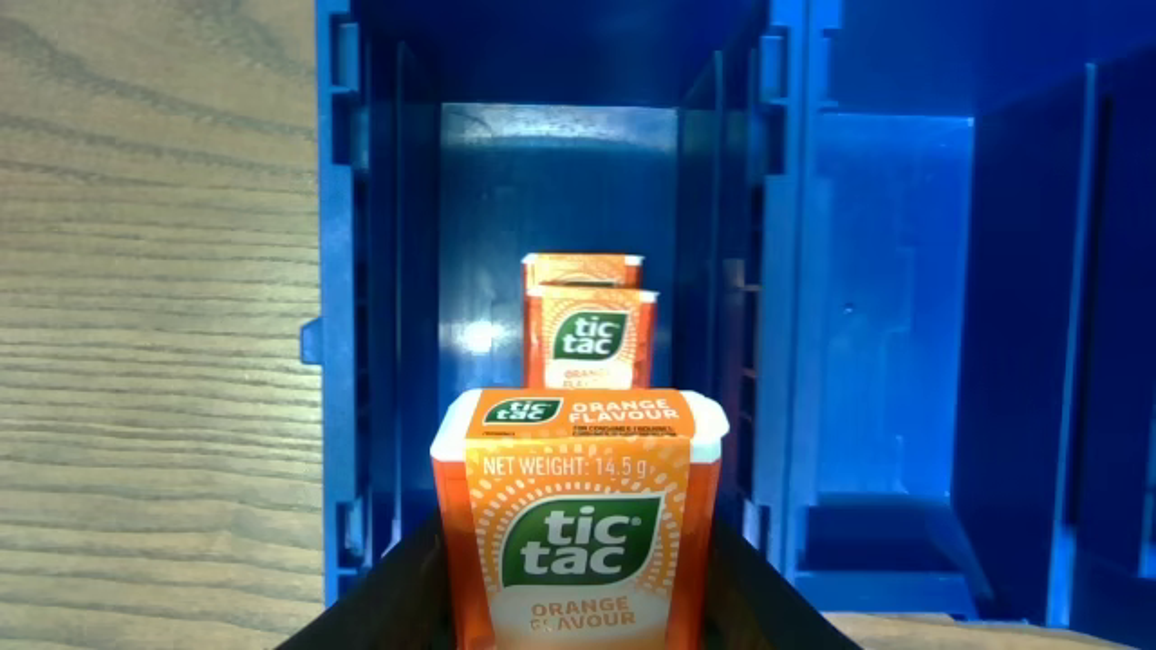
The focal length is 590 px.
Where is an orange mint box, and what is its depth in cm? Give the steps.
Position in the image: (575, 470)
Edges: (443, 519), (710, 519)
Size in pixels = 710 − 443 = 267 px
Actual size ≈ 3.5 cm
Depth = focal length × actual size / size in pixels = 590 × 3.5 / 267 = 7.7 cm
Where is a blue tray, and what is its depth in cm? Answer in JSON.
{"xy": [864, 163], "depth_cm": 20.3}
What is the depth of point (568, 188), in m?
0.199
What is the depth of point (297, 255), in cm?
20.2
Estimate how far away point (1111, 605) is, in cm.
15.2
